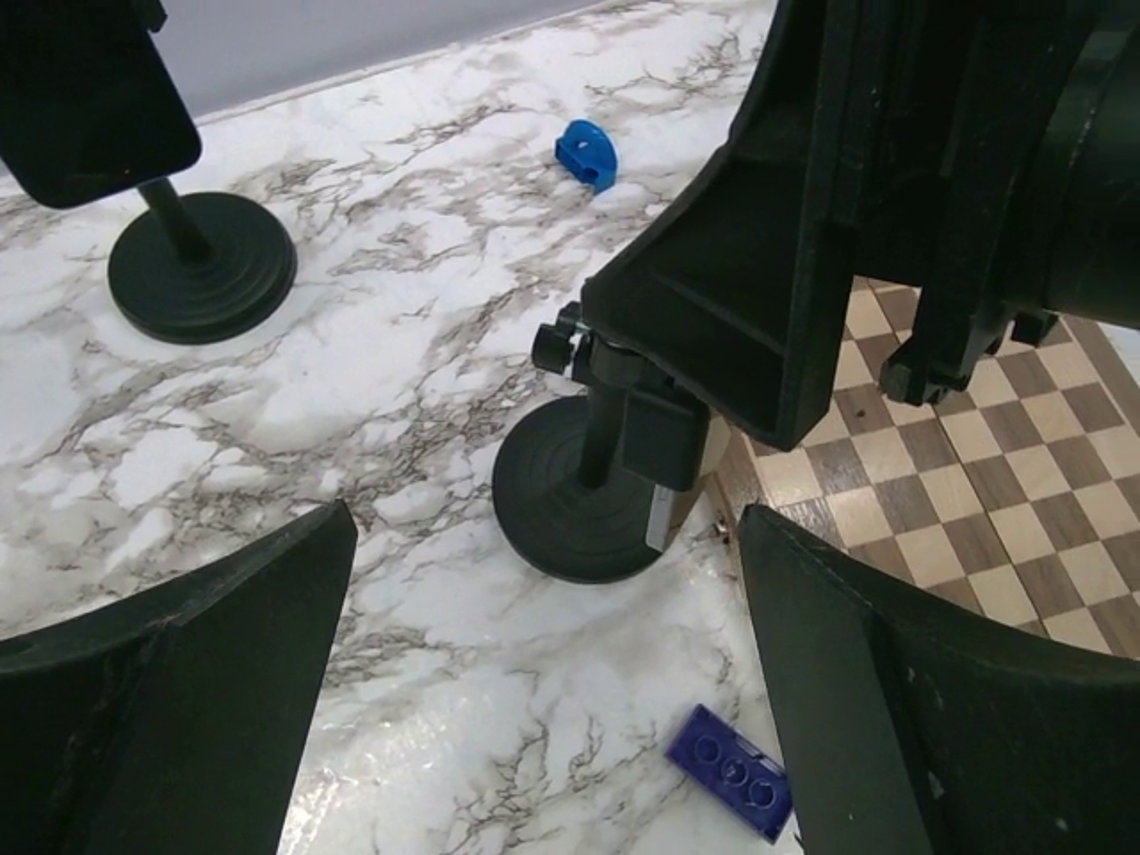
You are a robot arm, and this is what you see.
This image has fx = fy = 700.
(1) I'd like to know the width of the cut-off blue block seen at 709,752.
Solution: ~3.1 centimeters.
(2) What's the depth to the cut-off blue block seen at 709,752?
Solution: ~34.4 centimeters.
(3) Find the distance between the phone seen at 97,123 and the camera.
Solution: ~27.9 centimeters.
